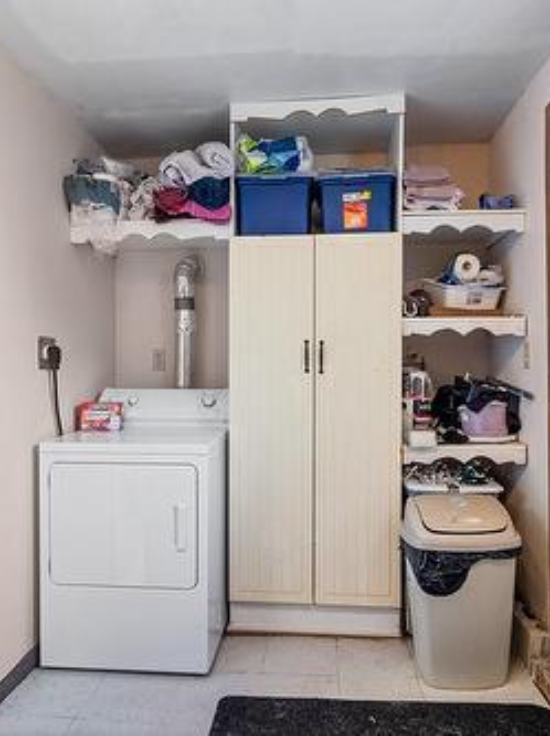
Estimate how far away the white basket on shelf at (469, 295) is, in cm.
237.3
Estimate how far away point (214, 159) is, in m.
2.377
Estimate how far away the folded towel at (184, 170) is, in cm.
240.2
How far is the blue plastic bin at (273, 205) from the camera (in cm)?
233.4
